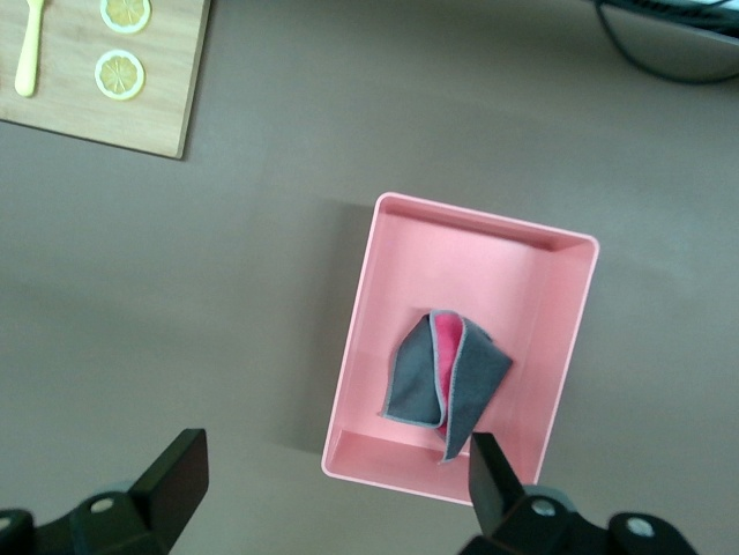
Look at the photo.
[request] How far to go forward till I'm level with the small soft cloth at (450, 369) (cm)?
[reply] In the gripper's forward direction, the gap from the tips to the small soft cloth at (450, 369) measures 38.5 cm.
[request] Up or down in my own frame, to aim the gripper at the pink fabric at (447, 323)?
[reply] For pointing at the pink fabric at (447, 323), the required vertical shift in the gripper's own frame is down.
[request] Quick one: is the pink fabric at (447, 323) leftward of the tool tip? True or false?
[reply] False
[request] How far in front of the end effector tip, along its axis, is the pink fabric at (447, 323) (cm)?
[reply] The along-axis distance from the fingertips to the pink fabric at (447, 323) works out to 39.2 cm.
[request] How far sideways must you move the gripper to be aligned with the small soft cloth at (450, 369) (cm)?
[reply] Lining my fingers up with the small soft cloth at (450, 369) takes a sideways move of 11.2 cm right.
